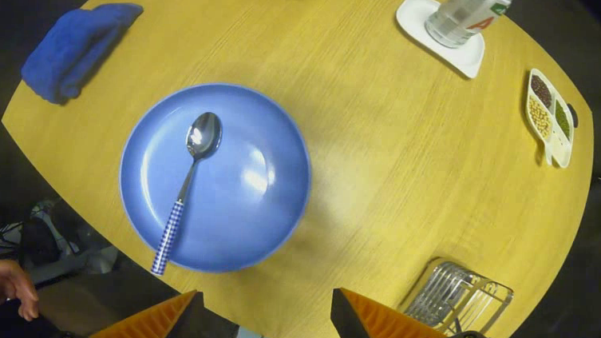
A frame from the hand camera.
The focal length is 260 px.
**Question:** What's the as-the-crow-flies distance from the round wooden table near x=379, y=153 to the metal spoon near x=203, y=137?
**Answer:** 0.189 meters

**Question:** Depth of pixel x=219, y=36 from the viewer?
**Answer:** 0.285 meters

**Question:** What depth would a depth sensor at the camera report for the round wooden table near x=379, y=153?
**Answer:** 0.279 meters

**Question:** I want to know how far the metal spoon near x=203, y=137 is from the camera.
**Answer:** 0.256 meters

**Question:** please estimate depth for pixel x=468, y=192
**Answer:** 0.276 meters

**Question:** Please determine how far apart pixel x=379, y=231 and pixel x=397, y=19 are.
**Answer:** 0.320 meters

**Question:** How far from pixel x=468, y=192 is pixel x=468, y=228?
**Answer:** 0.051 meters

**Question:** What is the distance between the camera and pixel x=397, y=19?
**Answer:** 0.287 meters

